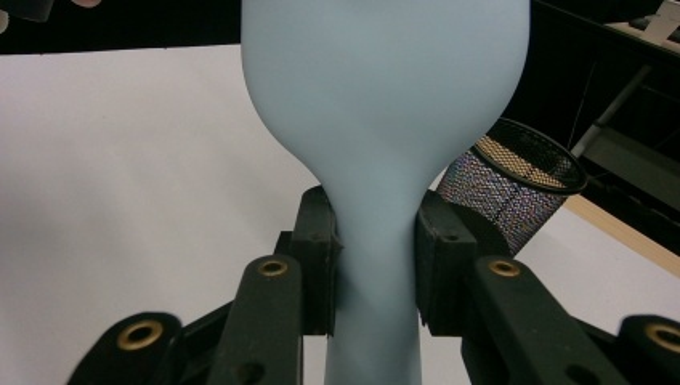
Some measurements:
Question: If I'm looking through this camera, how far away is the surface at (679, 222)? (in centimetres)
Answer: 164.4 centimetres

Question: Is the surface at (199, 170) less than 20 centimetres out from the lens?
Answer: no

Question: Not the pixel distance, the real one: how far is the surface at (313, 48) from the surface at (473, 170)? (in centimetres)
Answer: 19.3 centimetres

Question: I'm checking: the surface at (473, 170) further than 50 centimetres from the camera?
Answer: no

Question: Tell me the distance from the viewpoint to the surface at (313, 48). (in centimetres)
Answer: 6.5 centimetres

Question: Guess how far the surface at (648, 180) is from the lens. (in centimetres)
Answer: 131.9 centimetres

